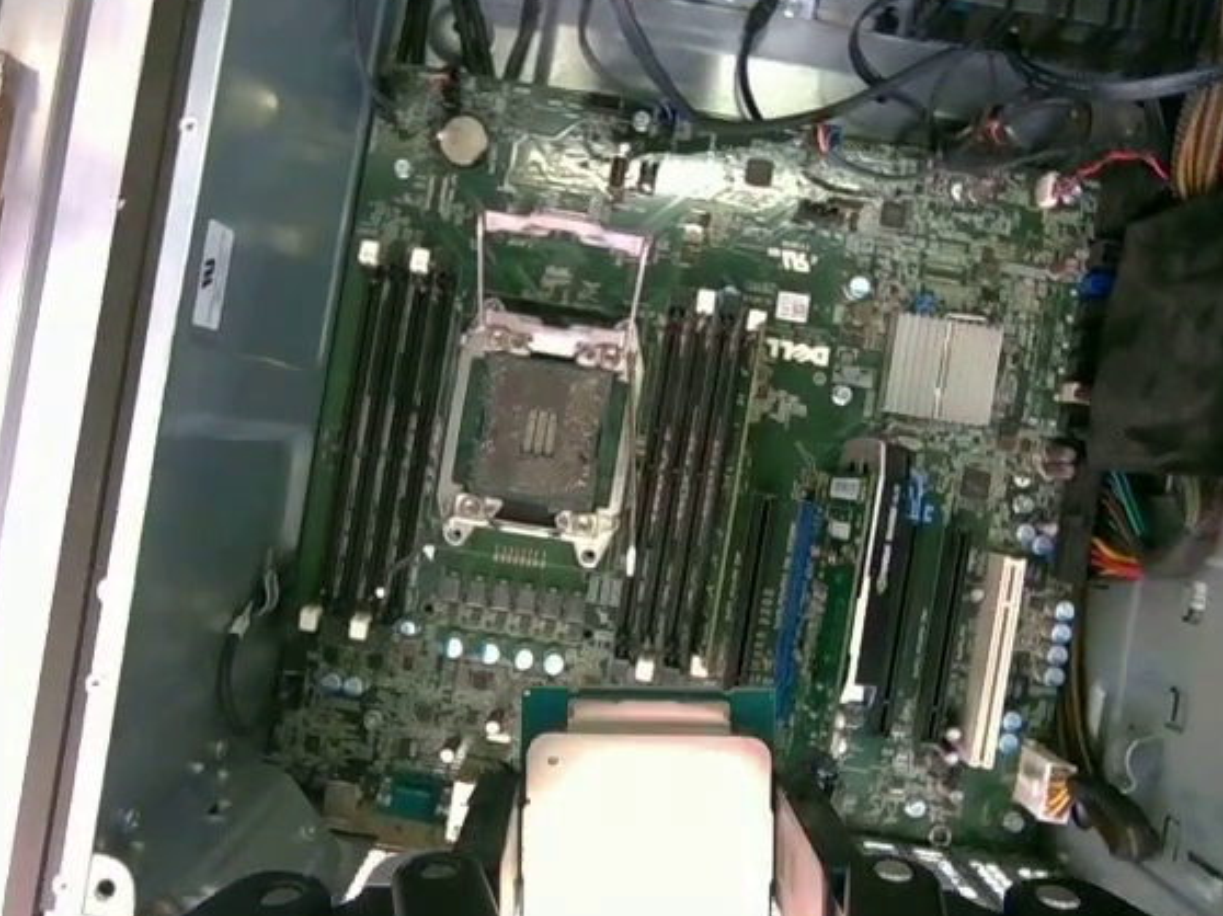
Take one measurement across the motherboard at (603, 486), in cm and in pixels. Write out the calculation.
Actual size ≈ 30.7 cm
Edge pixels: (318, 442), (1052, 557)
Size in the image = √((1052 − 318)² + (557 − 442)²) = 743 px
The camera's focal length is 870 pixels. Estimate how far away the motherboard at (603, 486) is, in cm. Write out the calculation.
Distance = focal length × actual size ÷ size in the image = 870 × 30.7 ÷ 743 = 35.9 cm
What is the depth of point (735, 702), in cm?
15.6
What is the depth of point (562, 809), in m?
0.148
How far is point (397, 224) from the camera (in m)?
0.362
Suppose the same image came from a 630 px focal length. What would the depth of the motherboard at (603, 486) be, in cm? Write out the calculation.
Distance = focal length × actual size ÷ size in the image = 630 × 30.7 ÷ 743 = 26.0 cm
